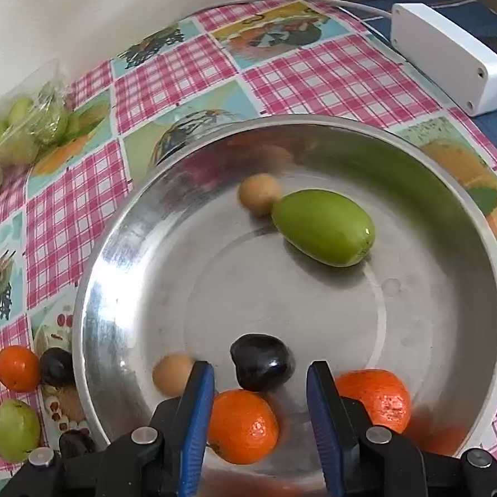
width of the green mango near (x=322, y=223) (inches)? 1.4
Compare the green mango near (x=322, y=223) with the steel bowl: which one is closer to the camera? green mango
